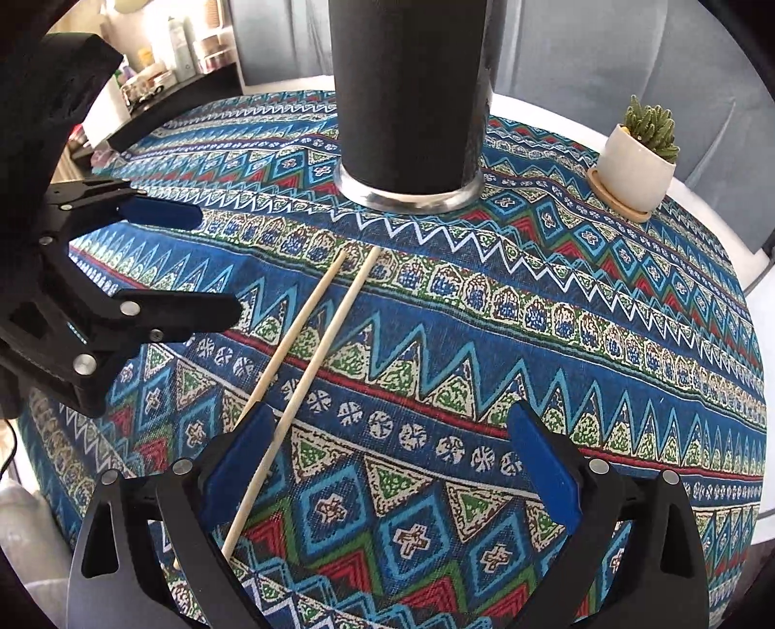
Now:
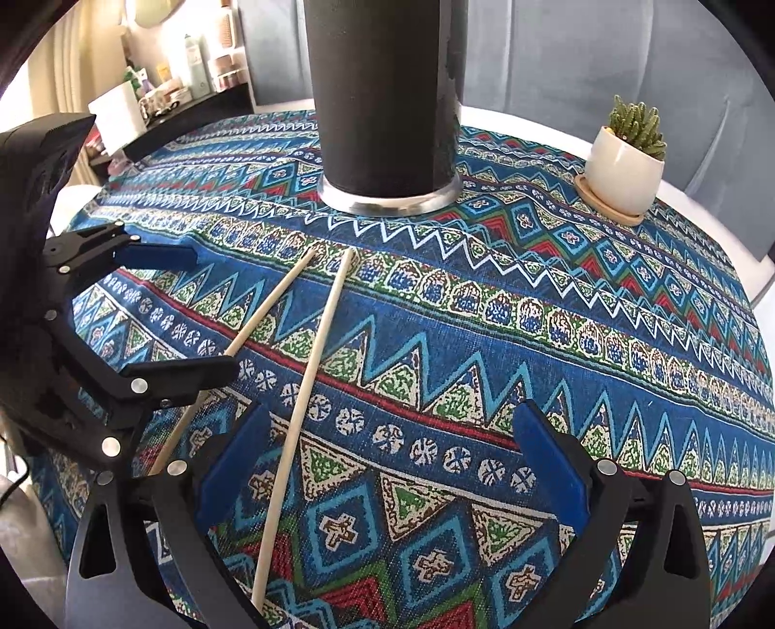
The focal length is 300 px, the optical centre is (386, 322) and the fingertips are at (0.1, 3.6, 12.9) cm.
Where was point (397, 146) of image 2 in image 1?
[429, 142]
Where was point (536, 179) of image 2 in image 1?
[553, 174]
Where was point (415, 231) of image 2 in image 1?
[450, 232]
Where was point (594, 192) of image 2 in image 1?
[606, 188]
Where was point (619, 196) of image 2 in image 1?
[632, 195]
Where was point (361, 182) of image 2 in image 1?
[386, 177]
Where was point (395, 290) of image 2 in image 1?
[439, 296]
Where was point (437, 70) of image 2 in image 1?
[477, 63]
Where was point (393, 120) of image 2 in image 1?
[427, 115]
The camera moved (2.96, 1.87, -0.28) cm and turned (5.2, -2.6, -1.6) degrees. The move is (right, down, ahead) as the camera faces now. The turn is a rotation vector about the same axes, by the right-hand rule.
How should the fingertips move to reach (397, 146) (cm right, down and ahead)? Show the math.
Match in image 1: (429, 142)
Lens distortion: too large to triangulate
Depth by eye ≈ 16.2 cm
Right of the camera ≈ 0.6 cm
Down from the camera ≈ -10.8 cm
Offset = (right, down, depth) − fingertips = (0.6, -10.8, 16.2) − (0.1, 3.6, 12.9) = (0.5, -14.4, 3.3) cm
Between the fingers? no
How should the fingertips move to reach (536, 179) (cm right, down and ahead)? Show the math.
Match in image 1: (553, 174)
Lens distortion: too large to triangulate
Depth by eye ≈ 22.2 cm
Right of the camera ≈ 13.5 cm
Down from the camera ≈ -12.8 cm
Offset = (right, down, depth) − fingertips = (13.5, -12.8, 22.2) − (0.1, 3.6, 12.9) = (13.4, -16.4, 9.3) cm
Between the fingers? no
